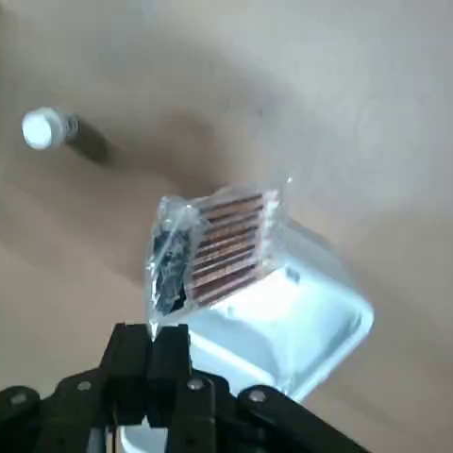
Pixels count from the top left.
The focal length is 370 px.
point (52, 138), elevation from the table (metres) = 0.06
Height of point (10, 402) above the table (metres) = 0.31
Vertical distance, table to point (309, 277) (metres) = 0.12
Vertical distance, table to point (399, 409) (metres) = 0.00
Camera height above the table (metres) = 0.37
